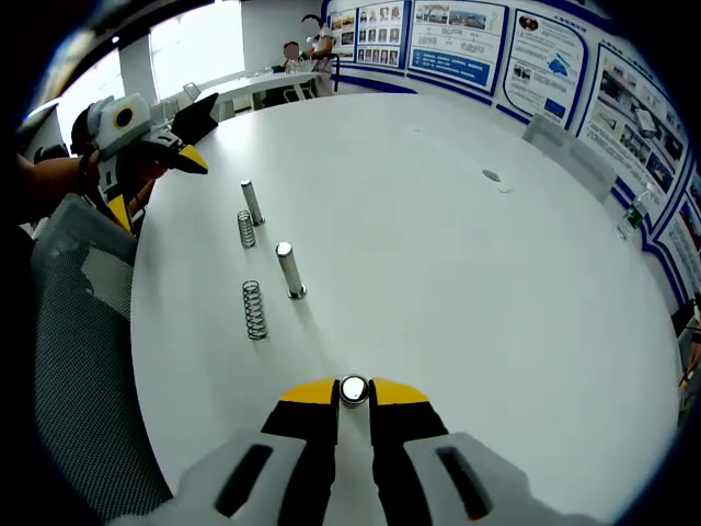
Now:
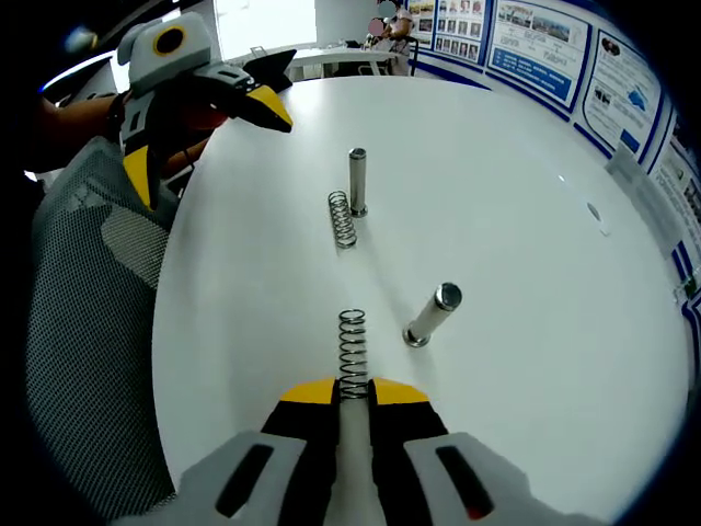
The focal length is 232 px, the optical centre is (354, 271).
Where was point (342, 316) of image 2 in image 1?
[252, 294]
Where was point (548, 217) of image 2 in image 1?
[435, 194]
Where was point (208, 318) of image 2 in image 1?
[169, 315]
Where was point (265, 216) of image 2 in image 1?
[201, 240]
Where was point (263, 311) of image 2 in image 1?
[203, 302]
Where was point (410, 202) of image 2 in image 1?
[302, 209]
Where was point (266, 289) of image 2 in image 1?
[204, 288]
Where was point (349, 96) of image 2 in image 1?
[268, 129]
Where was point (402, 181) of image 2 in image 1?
[298, 195]
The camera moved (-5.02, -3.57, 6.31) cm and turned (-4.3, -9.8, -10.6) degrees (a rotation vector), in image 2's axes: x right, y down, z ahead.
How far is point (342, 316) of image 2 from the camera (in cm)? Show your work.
Match in image 1: (252, 294)
Lens distortion: too large to triangulate
Depth ≈ 14.2 cm
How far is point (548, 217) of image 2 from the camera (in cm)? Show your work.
Match in image 1: (435, 194)
Lens distortion: too large to triangulate
Depth ≈ 19.6 cm
